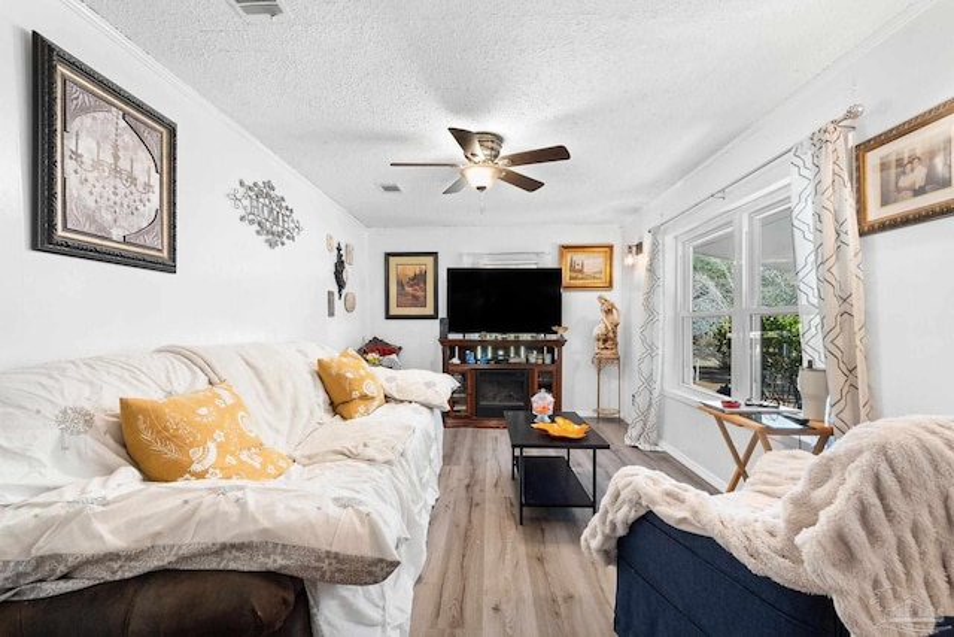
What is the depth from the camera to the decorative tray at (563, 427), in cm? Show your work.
Edge pixels: (531, 424), (588, 431)
Actual size across the view ≈ 35.0 cm
Apparent size = √((588 - 531)² + (431 - 424)²) = 57 px
Focal length ≈ 410 px
Distance = focal length · actual size / apparent size = 410 · 35.0 / 57 = 251.8 cm
